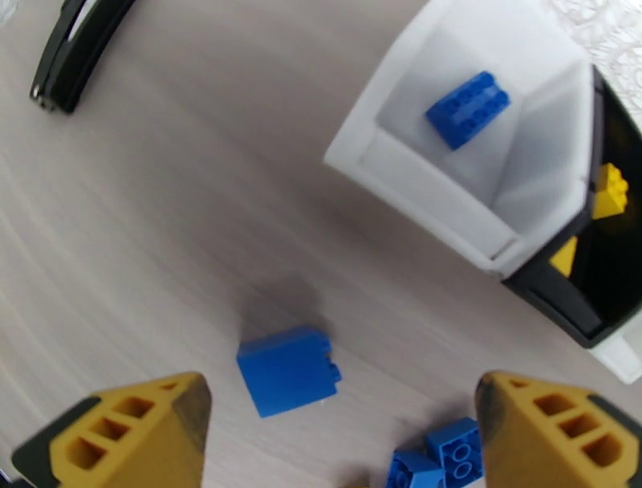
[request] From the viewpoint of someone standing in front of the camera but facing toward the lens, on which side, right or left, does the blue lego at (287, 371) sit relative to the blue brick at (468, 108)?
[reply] right
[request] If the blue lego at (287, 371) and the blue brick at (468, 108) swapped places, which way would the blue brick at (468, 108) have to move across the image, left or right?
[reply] left
